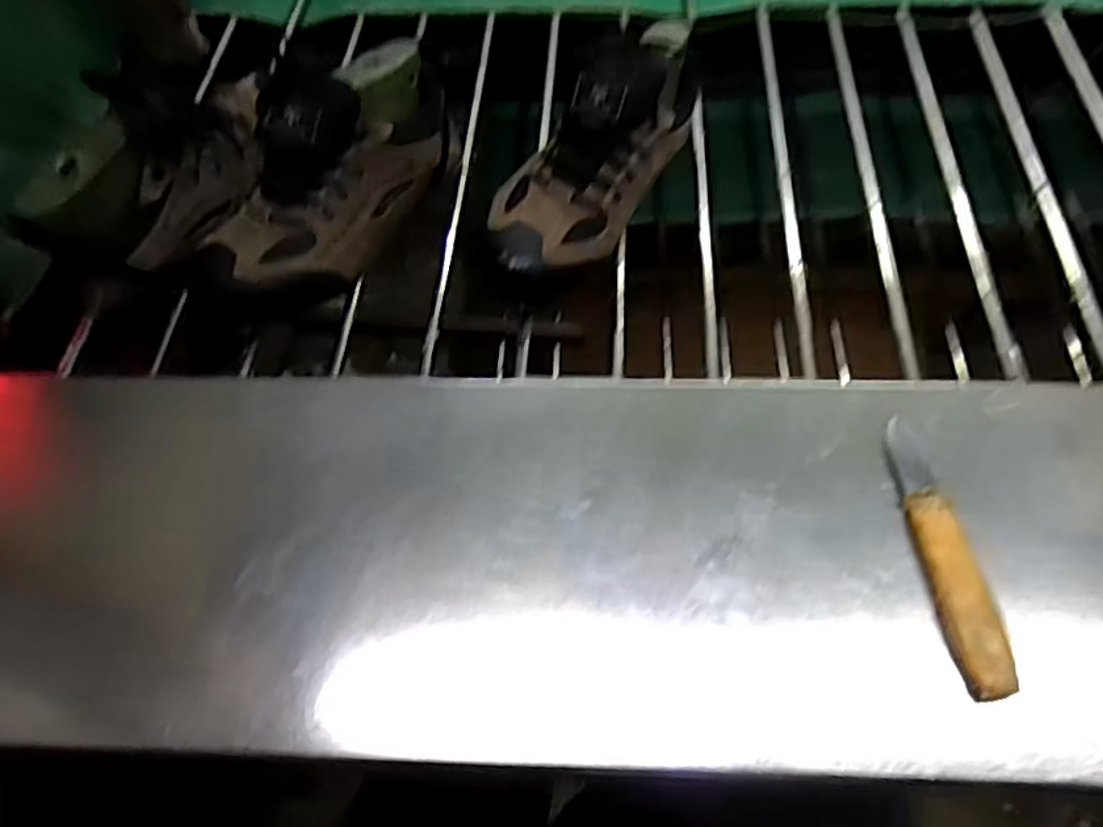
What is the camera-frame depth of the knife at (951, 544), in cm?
41.4
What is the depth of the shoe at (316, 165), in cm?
55.4
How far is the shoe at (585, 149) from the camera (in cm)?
55.2
